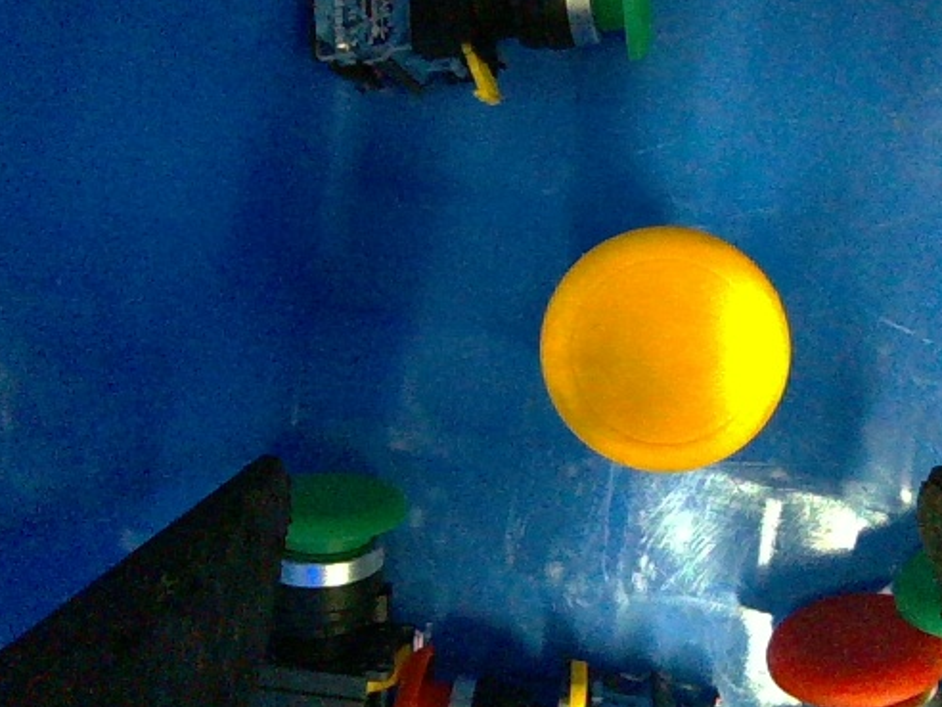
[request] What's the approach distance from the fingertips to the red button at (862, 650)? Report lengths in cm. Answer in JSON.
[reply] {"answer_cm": 2.7}
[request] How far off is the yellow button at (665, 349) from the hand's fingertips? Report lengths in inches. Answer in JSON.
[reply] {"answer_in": 0.9}
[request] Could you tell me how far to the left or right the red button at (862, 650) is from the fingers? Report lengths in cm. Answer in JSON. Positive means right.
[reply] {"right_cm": 6.3}
